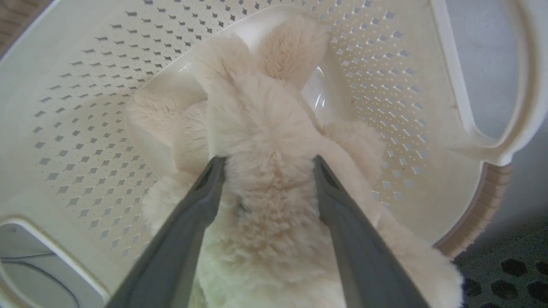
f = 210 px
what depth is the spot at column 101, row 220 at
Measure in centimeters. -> 18.6 cm
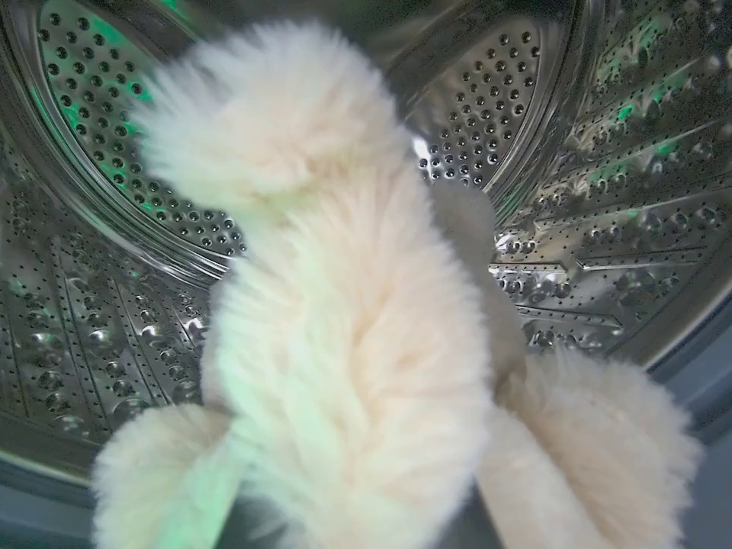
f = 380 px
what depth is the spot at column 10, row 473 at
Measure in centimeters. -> 13.2 cm
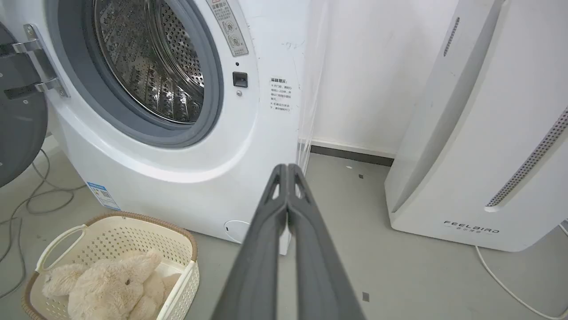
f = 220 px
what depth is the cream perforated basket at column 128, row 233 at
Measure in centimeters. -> 55.4 cm
